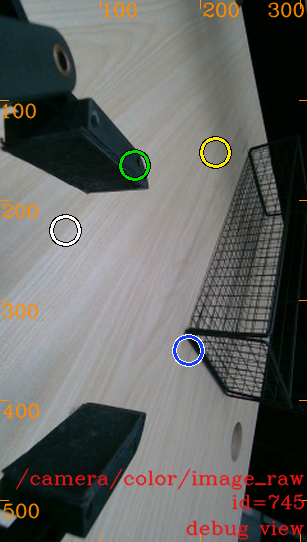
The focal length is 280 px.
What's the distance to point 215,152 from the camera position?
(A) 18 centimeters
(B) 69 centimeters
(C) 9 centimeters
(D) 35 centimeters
(D) 35 centimeters
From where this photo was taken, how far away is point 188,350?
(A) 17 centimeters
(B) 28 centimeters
(B) 28 centimeters
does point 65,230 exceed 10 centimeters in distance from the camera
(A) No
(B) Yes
(B) Yes
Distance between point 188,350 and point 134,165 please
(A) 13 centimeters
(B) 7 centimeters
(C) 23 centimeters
(C) 23 centimeters
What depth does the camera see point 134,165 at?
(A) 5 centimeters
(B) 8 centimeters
(B) 8 centimeters
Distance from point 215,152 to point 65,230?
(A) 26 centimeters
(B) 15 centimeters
(A) 26 centimeters
